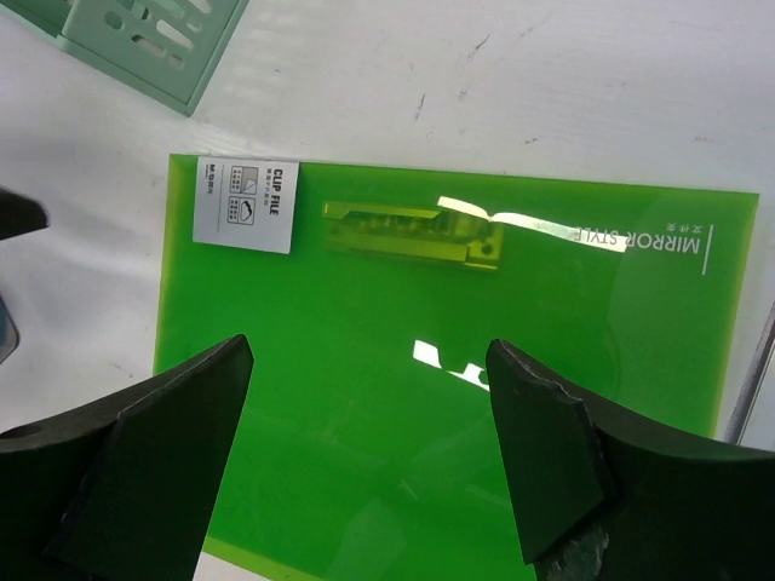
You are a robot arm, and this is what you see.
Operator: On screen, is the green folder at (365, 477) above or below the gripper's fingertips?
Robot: below
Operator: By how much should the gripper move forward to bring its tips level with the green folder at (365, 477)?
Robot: 0.8 centimeters
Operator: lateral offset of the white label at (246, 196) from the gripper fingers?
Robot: 7.8 centimeters to the left
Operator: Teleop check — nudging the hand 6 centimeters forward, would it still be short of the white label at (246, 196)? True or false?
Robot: true
